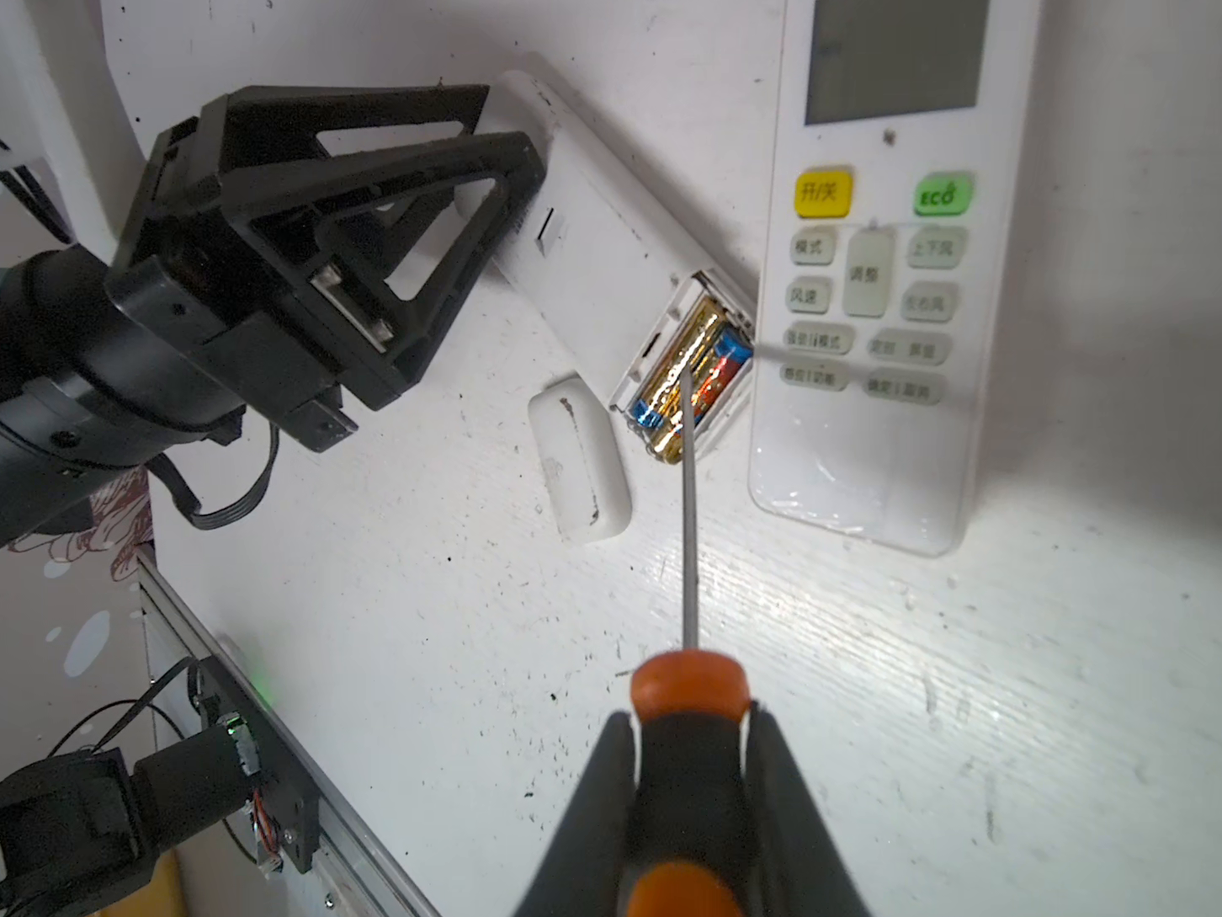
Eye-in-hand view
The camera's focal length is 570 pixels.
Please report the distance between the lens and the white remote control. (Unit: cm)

17.0

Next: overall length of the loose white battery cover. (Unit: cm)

5.4

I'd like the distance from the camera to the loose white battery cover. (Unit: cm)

19.4

